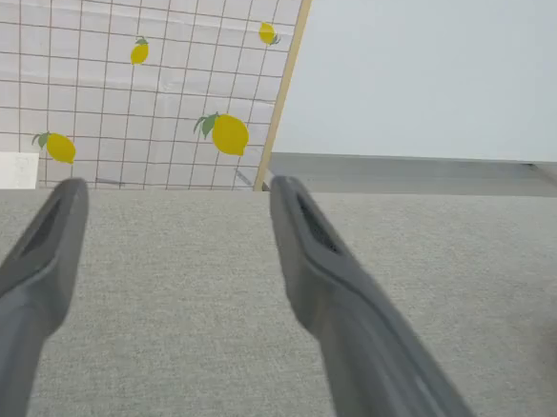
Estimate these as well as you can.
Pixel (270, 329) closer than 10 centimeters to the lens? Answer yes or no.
no
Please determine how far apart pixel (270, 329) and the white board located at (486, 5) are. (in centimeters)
120.9 centimeters
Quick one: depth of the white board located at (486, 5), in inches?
48.6 inches
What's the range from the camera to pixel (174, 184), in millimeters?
974 millimeters
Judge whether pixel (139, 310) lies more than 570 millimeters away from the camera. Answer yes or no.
no
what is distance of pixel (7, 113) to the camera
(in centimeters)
75.3 centimeters
